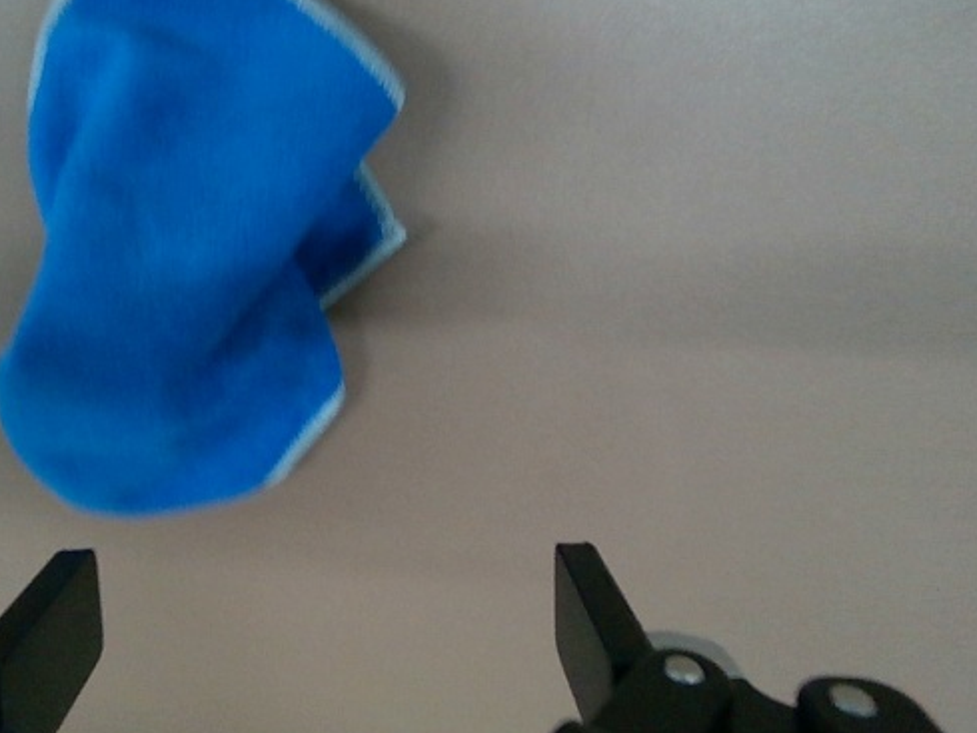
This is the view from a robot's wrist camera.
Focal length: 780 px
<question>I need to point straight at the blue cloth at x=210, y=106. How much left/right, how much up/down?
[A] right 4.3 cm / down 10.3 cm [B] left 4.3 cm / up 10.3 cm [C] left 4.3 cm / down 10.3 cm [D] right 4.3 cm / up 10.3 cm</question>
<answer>B</answer>
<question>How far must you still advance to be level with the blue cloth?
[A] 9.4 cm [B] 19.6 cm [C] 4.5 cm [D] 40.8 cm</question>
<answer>A</answer>
